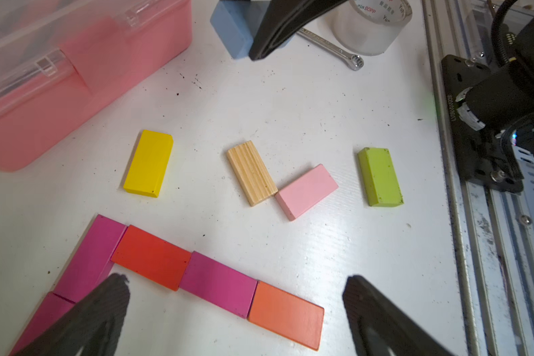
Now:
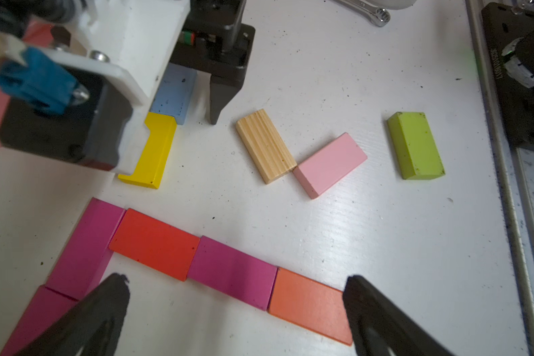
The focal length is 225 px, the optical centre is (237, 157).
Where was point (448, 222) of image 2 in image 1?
[406, 244]
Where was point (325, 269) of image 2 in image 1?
[299, 283]
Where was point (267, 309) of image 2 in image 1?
[247, 317]
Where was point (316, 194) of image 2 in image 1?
[294, 217]
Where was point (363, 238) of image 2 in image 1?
[333, 257]
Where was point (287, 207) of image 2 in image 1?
[268, 227]
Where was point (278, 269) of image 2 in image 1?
[258, 282]
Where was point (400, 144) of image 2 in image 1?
[367, 175]
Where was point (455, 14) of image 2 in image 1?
[419, 62]
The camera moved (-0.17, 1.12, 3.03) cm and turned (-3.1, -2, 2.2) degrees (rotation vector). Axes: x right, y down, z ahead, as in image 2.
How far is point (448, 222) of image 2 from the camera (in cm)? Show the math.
Same point in image 1: (406, 244)
Lens distortion: small
Without the rotation = (406, 244) rotated by (3.1, 2, -2.2) degrees = (418, 226)
Parallax in x = 418 - 448 = -30 px
Pixels from centre = 418 - 237 = 181 px
Depth = (focal length × move right - pixels from centre × move ahead) / parallax = (225 × (-0.17) - 181 × 3.03) / (-30) = (-38.25 - 548.43) / (-30) = -586.68 / (-30) = 19.6 cm
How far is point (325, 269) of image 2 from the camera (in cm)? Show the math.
Same point in image 1: (299, 283)
Lens distortion: small, but non-square pixels can throw off triangulation
Depth by eye ≈ 17.8 cm
